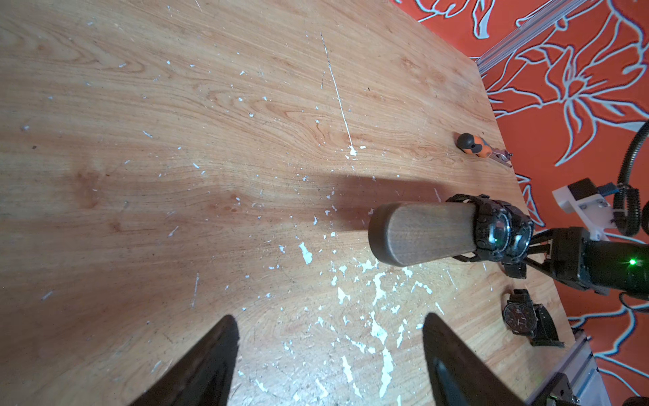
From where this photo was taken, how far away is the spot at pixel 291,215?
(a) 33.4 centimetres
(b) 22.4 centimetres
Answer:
b
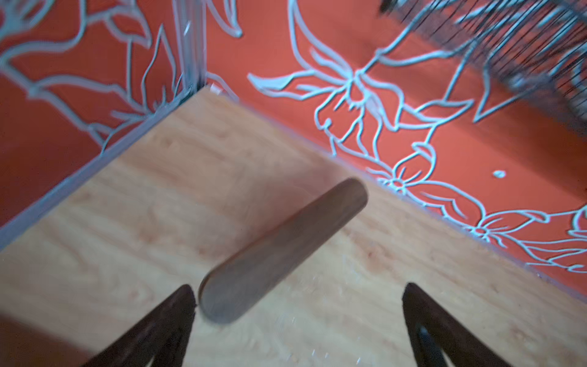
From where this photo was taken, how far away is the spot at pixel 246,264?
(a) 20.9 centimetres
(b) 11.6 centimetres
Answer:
a
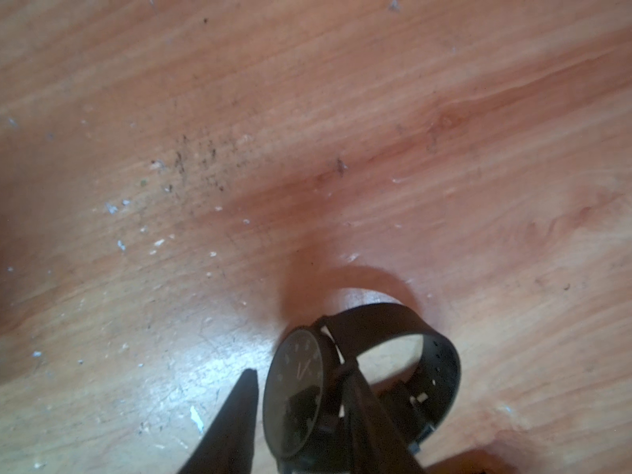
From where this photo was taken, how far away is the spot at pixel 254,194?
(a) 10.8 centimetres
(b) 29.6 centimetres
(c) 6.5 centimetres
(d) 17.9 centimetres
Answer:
a
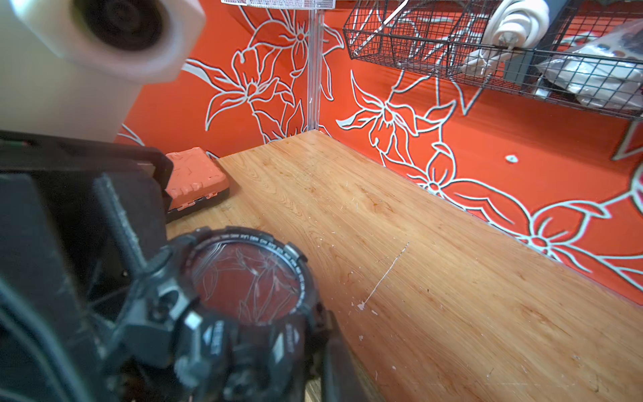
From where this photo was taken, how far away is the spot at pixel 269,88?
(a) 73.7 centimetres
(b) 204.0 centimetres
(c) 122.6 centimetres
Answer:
a
